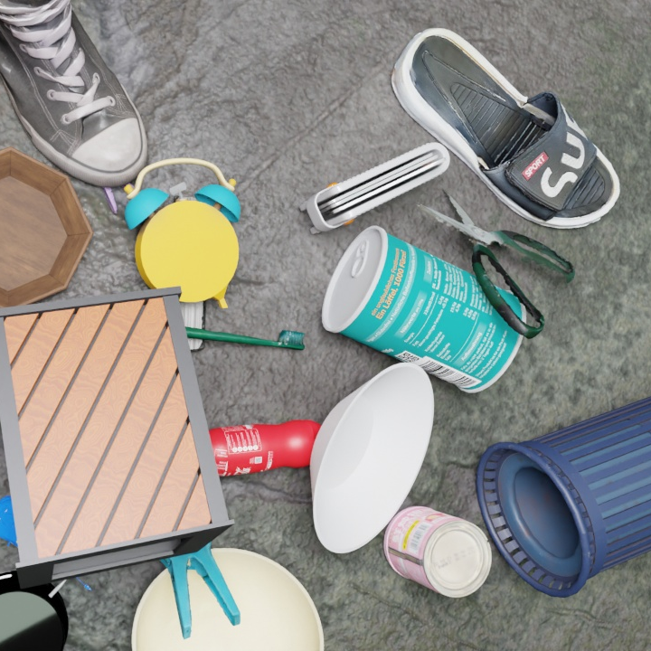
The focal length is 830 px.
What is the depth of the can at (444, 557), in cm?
74.0
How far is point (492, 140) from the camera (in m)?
0.761
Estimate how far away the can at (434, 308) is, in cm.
73.4
